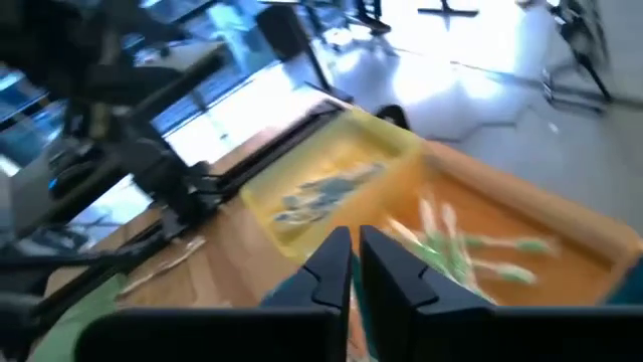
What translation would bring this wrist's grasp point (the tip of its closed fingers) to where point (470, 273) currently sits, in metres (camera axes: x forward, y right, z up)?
(0.242, 0.145, -0.082)

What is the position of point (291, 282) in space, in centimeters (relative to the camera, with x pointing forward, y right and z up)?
(6.6, -0.7, -2.1)

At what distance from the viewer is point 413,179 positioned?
0.46m

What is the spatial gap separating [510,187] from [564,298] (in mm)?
125

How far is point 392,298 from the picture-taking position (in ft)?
0.23

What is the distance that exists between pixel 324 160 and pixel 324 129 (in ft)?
0.19

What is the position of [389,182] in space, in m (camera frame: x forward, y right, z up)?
(0.448, 0.084, -0.002)

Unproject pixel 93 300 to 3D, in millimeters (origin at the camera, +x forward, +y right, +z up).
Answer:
(584, -426, -217)

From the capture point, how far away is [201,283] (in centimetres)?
52.4

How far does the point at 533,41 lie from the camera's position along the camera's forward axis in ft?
6.94

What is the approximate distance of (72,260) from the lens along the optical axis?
1.863 feet

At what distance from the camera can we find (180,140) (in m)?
3.35

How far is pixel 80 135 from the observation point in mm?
299

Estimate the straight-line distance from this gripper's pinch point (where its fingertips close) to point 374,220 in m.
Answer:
0.35

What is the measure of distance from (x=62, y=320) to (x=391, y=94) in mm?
2214

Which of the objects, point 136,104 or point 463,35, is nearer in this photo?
point 136,104

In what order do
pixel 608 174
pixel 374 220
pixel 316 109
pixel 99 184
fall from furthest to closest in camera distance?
pixel 608 174
pixel 99 184
pixel 316 109
pixel 374 220

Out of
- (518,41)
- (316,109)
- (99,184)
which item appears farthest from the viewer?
(518,41)

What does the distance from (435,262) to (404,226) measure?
0.07 metres

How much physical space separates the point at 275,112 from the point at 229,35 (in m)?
1.28

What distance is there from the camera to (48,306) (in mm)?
617

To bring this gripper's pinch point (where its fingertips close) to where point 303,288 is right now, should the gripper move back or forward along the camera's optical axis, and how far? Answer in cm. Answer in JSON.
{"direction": "back", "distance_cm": 4.5}

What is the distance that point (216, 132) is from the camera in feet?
10.26

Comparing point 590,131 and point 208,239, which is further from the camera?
point 590,131

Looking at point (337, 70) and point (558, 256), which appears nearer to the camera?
point (558, 256)

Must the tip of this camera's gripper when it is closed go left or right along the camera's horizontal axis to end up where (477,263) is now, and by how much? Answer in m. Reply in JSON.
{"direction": "right", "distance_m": 0.156}

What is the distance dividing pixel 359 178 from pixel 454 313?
19.01 inches
